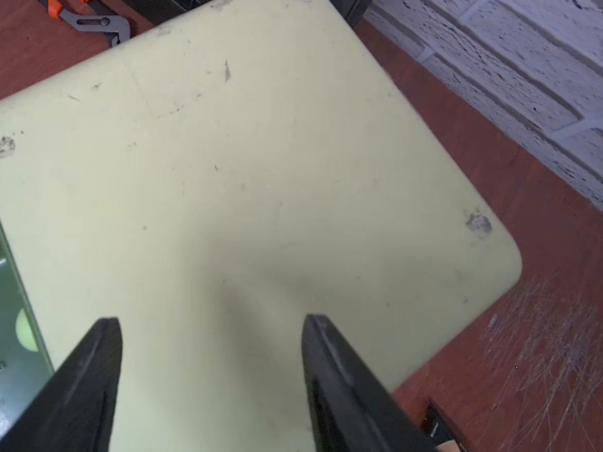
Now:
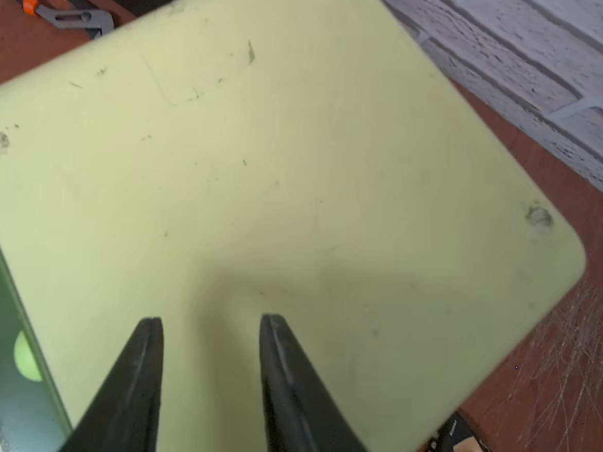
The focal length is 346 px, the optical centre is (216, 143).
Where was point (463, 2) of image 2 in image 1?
[466, 21]
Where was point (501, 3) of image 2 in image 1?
[503, 23]
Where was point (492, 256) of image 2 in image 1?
[444, 255]
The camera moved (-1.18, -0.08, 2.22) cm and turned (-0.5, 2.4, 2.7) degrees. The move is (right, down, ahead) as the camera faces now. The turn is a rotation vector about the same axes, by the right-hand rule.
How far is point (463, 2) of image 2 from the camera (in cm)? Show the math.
Same point in image 1: (466, 21)
Lens distortion: small, but non-square pixels can throw off triangulation
Depth by eye ≈ 39.2 cm
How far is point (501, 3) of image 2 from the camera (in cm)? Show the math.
Same point in image 1: (503, 23)
Lens distortion: small, but non-square pixels can throw off triangulation
Depth by eye ≈ 37.2 cm
